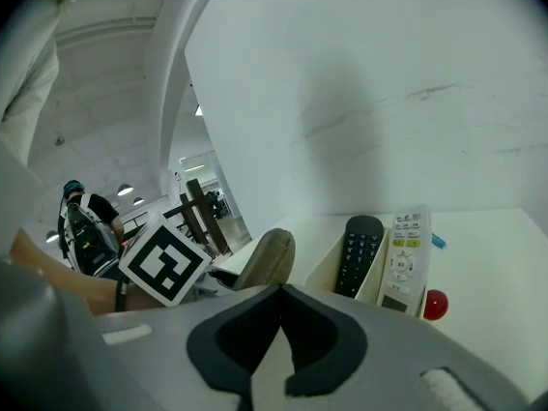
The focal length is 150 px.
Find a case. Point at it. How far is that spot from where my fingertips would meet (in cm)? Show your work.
Where the fingertips would meet: pixel (273, 284), depth ≈ 10.7 cm
Case: pixel (267, 257), depth ≈ 18.5 cm
Forward = object depth - fingertip depth = 18.5 - 10.7 = 7.8 cm
Right of the fingertips ≈ -1.3 cm
Down from the fingertips ≈ 0.2 cm
Straight-line distance = sqrt(forward^2 + right^2 + down^2) = sqrt(7.8^2 + (-1.3)^2 + 0.2^2) = 7.9 cm
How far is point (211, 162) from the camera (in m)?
3.946
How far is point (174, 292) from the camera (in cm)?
11.6
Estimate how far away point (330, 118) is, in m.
0.339
